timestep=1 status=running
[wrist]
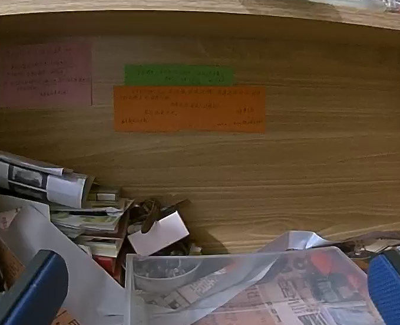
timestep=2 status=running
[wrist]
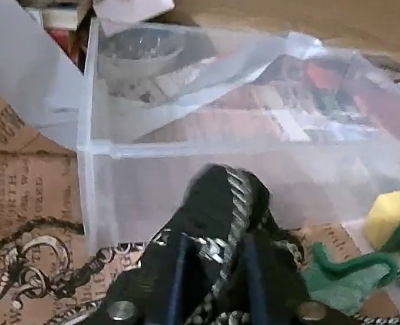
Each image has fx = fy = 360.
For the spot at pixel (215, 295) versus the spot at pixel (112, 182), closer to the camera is the spot at pixel (215, 295).
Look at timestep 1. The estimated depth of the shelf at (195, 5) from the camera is 24.7cm.
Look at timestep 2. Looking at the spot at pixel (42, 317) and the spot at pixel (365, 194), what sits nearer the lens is the spot at pixel (42, 317).
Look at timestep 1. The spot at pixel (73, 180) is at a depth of 36.6cm.
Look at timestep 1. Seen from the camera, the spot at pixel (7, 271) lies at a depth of 31.6cm.
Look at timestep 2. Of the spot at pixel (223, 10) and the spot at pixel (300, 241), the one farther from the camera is the spot at pixel (223, 10).
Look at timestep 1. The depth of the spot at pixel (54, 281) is 9.8cm.
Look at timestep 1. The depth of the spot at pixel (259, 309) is 41.5cm.
